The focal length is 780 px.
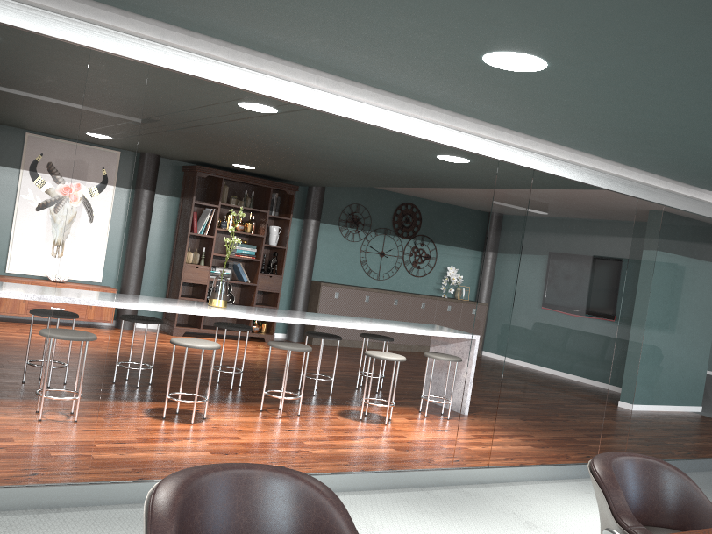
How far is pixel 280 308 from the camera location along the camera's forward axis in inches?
407

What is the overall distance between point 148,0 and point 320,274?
7.76 meters

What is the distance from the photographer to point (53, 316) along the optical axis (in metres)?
3.21

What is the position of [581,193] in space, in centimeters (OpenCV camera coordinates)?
(141, -46, 479)

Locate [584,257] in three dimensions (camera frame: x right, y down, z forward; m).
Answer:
(1.44, -0.06, 4.86)

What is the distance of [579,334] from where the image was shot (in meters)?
4.90

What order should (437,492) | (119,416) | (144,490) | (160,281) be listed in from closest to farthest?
1. (144,490)
2. (437,492)
3. (119,416)
4. (160,281)

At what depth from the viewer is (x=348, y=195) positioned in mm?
10735

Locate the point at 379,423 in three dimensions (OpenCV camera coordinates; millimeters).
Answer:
(175, 1177, 5818)

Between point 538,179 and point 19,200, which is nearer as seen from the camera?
point 19,200

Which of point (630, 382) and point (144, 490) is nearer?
point (144, 490)

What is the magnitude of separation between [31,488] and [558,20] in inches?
105

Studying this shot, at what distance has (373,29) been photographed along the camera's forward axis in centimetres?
283

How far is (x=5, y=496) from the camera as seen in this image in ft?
10.3

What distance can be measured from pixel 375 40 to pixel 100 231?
137cm

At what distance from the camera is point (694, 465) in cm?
569

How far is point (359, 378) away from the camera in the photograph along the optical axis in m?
7.91

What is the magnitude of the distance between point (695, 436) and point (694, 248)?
1419mm

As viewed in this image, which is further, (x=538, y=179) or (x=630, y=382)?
(x=630, y=382)

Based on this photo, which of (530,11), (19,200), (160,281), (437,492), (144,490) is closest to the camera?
(530,11)

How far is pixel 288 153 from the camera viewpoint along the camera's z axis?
275 inches

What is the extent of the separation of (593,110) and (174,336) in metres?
6.55

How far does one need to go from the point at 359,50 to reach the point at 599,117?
48.8 inches
